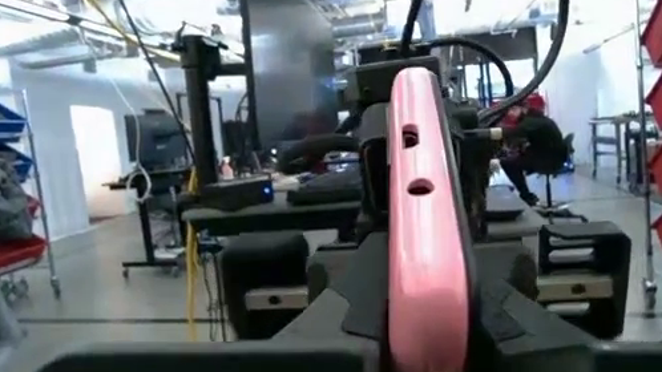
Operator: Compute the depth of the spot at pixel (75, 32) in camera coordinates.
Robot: about 492 cm
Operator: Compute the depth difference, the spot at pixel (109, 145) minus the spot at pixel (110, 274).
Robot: about 98 cm
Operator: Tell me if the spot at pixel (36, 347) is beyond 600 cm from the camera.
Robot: no
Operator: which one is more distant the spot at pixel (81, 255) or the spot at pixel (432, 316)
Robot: the spot at pixel (81, 255)
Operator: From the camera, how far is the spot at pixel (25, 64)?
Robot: about 494 cm
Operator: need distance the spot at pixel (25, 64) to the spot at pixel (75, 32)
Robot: about 63 cm
